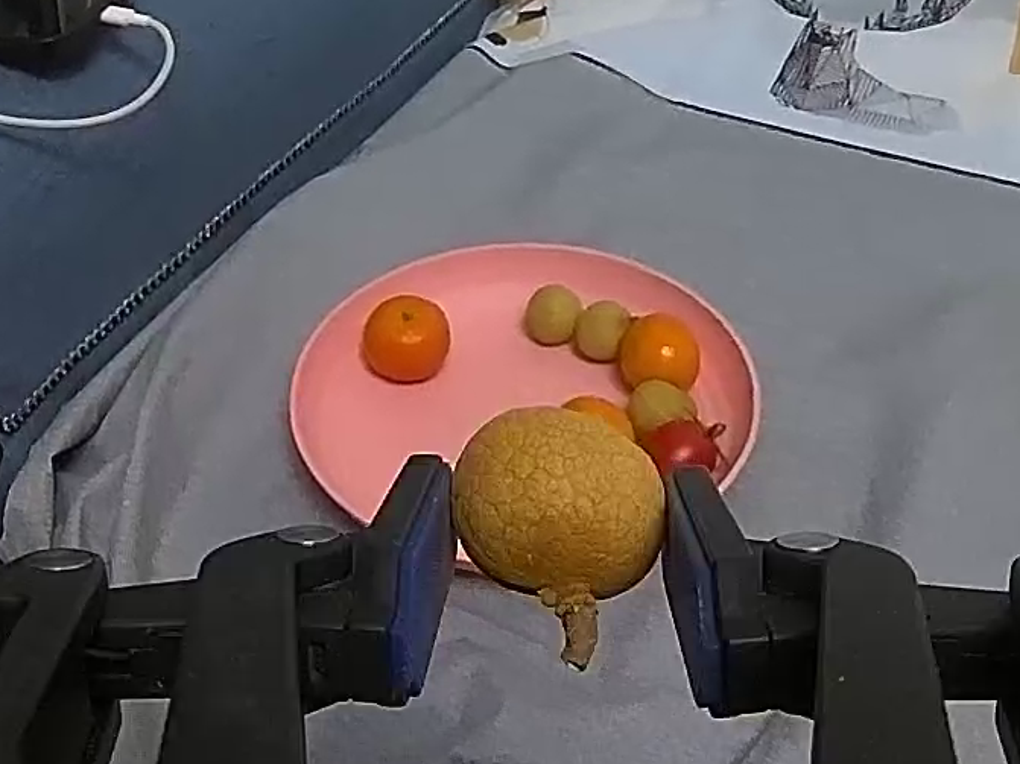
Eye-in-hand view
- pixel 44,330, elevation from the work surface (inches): 2.8
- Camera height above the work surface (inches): 14.3
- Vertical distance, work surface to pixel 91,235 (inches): 3.5
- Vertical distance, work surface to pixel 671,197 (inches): 0.0
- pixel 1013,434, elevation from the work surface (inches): 0.0
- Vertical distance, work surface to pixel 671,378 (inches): 0.8
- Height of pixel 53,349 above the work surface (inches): 2.3
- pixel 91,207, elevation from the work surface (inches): 3.9
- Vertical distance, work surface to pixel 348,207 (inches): 0.9
